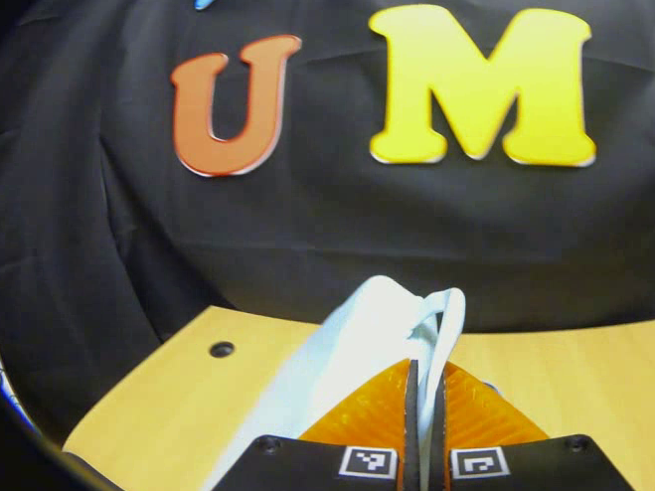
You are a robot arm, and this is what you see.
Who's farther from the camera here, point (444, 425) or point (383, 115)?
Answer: point (383, 115)
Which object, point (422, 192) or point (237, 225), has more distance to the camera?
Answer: point (237, 225)
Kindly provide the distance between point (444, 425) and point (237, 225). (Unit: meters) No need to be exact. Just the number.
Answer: 0.56
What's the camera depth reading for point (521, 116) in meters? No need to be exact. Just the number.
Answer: 0.34
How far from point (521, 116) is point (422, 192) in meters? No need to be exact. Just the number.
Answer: 0.19
